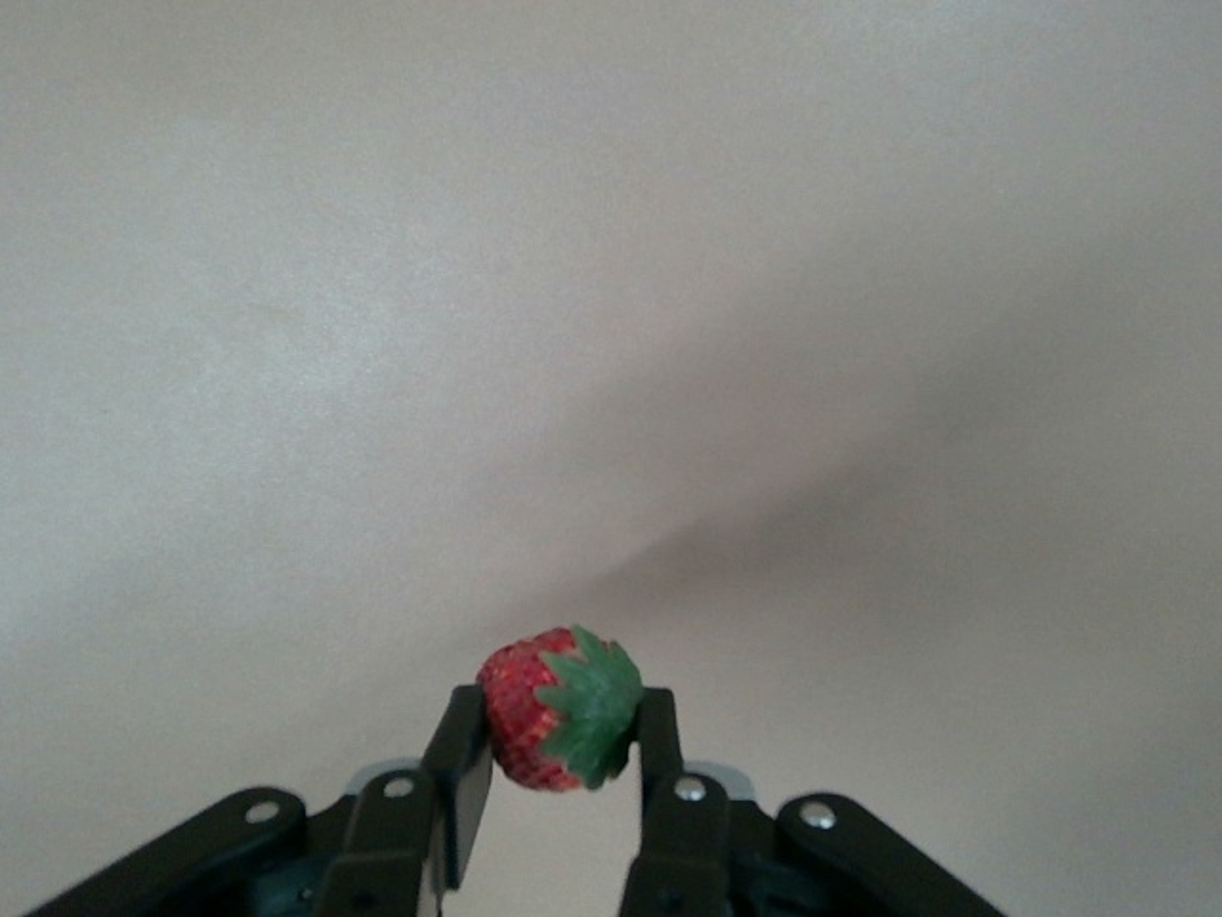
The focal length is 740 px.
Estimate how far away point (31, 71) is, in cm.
24.2
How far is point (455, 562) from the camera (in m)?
0.270
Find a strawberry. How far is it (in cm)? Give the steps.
Pixel: (562, 688)
Opposite edges: (549, 631), (582, 786)
Size in the image = sqrt((582 - 549)^2 + (786 - 631)^2) = 158 px
Actual size ≈ 3.1 cm
Depth = focal length * actual size / size in the image = 740 * 3.1 / 158 = 14.5 cm
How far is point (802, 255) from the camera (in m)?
0.261
